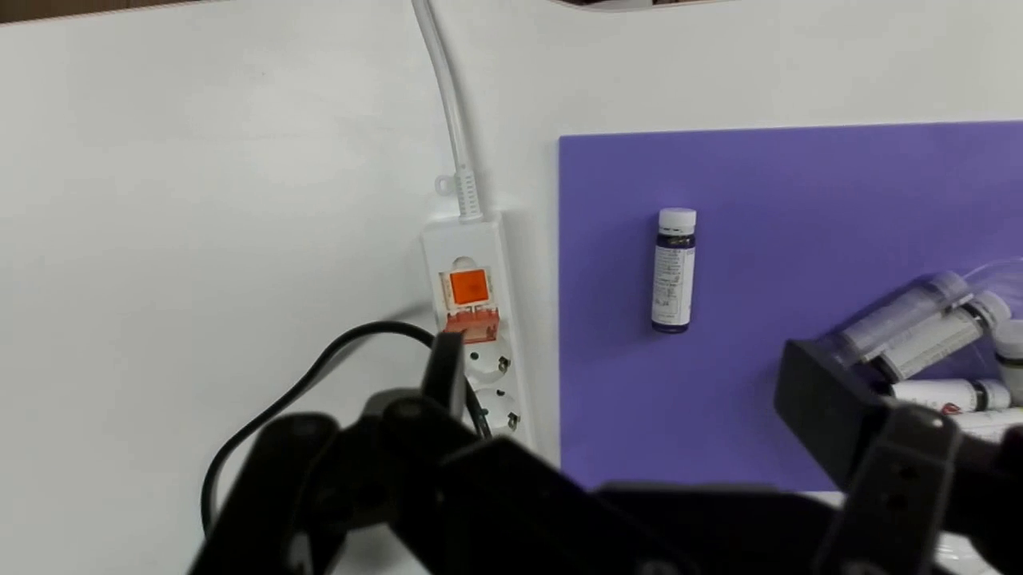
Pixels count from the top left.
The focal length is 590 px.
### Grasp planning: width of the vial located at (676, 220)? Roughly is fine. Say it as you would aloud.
one inch

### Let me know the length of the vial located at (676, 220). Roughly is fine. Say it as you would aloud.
three inches

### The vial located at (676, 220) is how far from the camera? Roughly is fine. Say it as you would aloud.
fourteen inches

